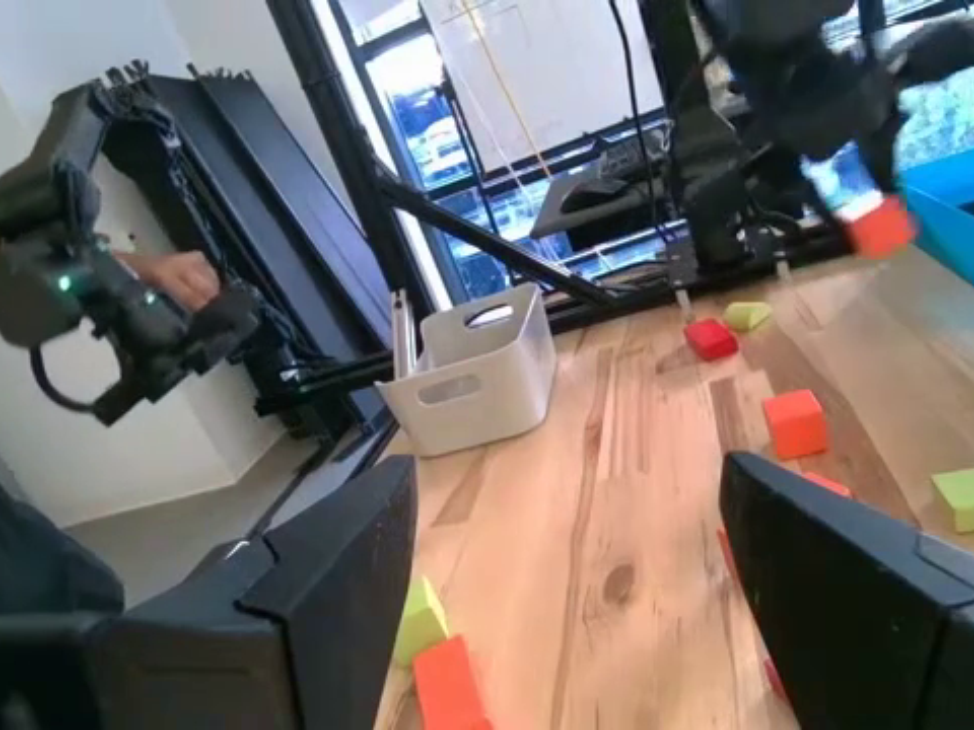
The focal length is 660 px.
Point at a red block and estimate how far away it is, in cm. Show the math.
Location: (441, 666)
Edge pixels: (418, 700), (473, 682)
Apparent size = √((473 − 418)² + (700 − 682)²) = 58 px
Physical size ≈ 2.7 cm
Depth = focal length × physical size ÷ apparent size = 660 × 2.7 ÷ 58 = 30.7 cm
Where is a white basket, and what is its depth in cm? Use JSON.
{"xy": [471, 398], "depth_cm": 55.7}
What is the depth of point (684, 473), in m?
0.436
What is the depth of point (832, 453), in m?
0.399
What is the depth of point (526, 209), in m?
3.491
